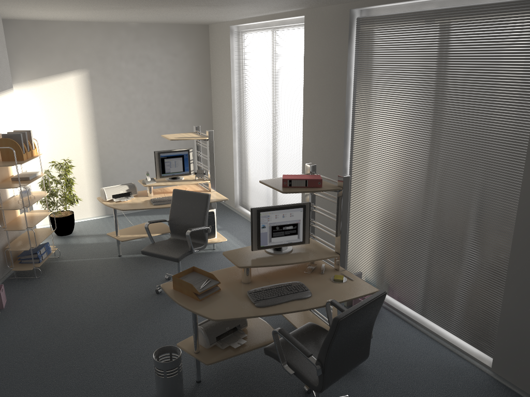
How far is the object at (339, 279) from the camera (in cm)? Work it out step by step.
Opposite edges: (331, 278), (347, 278)
True size ≈ 13.0 cm
Size in the image = 347 - 331 = 16 px
Focal length ≈ 460 px
Distance from the camera = focal length · true size / size in the image = 460 · 13.0 / 16 = 373.8 cm
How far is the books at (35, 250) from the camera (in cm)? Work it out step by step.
Opposite edges: (20, 259), (50, 246)
True size ≈ 40.0 cm
Size in the image = √((50 - 20)² + (259 - 246)²) = 33 px
Distance from the camera = focal length · true size / size in the image = 460 · 40.0 / 33 = 557.6 cm
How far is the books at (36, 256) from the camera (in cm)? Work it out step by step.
Opposite edges: (18, 262), (51, 251)
True size ≈ 42.4 cm
Size in the image = √((51 - 18)² + (262 - 251)²) = 35 px
Distance from the camera = focal length · true size / size in the image = 460 · 42.4 / 35 = 557.3 cm
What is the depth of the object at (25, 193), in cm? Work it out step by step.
Opposite edges: (27, 185), (27, 199)
True size ≈ 16.0 cm
Size in the image = 199 - 185 = 14 px
Distance from the camera = focal length · true size / size in the image = 460 · 16.0 / 14 = 525.7 cm
